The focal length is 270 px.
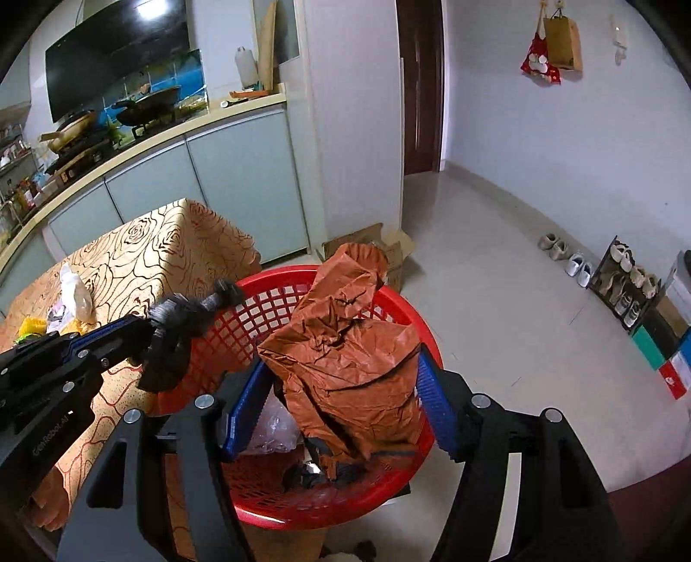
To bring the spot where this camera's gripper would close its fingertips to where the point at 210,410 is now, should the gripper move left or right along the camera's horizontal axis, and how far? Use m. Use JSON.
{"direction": "left", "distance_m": 0.041}

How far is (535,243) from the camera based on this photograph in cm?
127.8

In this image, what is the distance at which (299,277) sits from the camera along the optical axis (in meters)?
0.238

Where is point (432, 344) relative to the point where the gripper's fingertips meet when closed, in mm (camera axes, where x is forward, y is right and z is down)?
(40, 59, 4)

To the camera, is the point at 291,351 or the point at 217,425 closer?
the point at 217,425

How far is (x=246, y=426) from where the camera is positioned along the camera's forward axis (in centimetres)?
7.2

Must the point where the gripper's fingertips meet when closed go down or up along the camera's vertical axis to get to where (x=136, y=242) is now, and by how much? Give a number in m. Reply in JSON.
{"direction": "up", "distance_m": 0.099}

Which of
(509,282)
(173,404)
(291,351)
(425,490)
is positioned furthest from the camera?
(509,282)

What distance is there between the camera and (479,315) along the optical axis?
0.988 metres

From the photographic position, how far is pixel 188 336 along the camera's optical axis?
0.462 feet

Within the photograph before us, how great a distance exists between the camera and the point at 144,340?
0.386 ft

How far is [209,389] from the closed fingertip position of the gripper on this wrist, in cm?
14.9

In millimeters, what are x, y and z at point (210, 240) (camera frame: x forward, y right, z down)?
(447, -248, -81)

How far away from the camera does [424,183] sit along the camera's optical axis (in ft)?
6.068

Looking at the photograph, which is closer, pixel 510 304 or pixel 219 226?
pixel 219 226

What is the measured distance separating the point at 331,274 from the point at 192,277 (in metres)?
0.284

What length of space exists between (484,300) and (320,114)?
3.143 ft

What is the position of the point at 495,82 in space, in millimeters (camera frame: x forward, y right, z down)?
(1160, 1010, -1334)

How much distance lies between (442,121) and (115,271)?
7.406 feet

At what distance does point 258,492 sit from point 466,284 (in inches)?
45.63

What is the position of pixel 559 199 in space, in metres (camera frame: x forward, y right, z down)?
(1.184, 1.340, -0.525)

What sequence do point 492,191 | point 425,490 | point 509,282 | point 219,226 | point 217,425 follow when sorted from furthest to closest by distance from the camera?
point 492,191, point 509,282, point 425,490, point 219,226, point 217,425

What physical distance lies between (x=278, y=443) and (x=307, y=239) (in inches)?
43.81

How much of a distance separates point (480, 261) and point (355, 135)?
873mm

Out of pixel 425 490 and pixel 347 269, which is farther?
pixel 425 490

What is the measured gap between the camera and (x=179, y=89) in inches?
28.98

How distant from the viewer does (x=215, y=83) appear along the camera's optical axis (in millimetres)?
979
